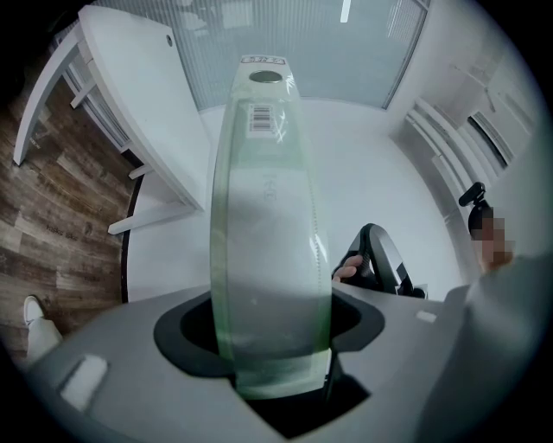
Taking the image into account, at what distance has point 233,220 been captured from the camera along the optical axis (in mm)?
79

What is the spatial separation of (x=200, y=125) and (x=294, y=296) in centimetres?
101.5

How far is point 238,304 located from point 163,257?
797mm

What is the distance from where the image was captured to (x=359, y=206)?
0.784 meters

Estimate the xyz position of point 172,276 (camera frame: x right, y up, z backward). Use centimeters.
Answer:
(-54.9, -30.0, -55.8)

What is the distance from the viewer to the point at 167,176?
1.181 feet

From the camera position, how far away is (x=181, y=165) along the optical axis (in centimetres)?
41.1

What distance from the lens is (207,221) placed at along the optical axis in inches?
26.42

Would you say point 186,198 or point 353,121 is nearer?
point 186,198

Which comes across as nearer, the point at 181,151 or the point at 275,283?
the point at 275,283

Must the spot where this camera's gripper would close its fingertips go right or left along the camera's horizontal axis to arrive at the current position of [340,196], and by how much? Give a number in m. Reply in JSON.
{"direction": "right", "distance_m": 0.417}

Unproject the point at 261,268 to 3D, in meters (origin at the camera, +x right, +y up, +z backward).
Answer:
(-0.008, -0.029, -0.076)

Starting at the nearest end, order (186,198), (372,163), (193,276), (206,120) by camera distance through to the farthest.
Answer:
(186,198) → (193,276) → (206,120) → (372,163)

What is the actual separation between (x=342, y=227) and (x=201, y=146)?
97.3cm

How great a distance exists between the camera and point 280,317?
0.071 m

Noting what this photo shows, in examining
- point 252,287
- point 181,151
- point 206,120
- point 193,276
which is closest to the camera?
point 252,287

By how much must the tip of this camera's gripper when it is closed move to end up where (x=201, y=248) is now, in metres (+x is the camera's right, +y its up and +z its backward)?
(-0.394, -0.096, -0.514)

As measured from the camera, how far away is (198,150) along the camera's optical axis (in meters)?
0.595

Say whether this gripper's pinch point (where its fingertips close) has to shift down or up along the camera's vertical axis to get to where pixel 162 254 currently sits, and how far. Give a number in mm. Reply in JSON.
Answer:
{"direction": "down", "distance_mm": 139}

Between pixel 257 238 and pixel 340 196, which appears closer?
pixel 257 238

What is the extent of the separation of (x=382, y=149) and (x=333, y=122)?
596mm

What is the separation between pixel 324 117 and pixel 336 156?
35.7cm

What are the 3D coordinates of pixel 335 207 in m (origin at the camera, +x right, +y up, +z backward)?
(0.380, 0.083, -0.773)

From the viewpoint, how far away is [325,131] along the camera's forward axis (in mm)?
1027

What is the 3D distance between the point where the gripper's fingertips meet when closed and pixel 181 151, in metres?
0.585

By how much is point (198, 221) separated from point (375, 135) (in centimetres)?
183.7

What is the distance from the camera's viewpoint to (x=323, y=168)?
89.2cm
